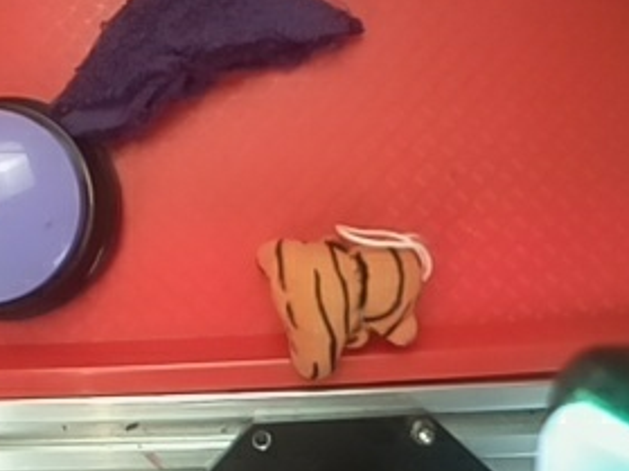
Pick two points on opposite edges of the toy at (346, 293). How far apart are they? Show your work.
Real size ≈ 5.9 cm
Edges: (280, 316), (432, 265)
Size in the image = √((432 − 280)² + (316 − 265)²) = 160 px
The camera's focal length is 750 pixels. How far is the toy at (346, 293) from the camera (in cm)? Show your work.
Distance from the camera = focal length × real size ÷ size in the image = 750 × 5.9 ÷ 160 = 27.7 cm
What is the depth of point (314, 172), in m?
0.299
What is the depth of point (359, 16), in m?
0.304
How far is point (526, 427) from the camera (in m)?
0.282
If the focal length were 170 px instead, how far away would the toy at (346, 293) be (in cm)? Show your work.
Distance from the camera = focal length × real size ÷ size in the image = 170 × 5.9 ÷ 160 = 6.3 cm
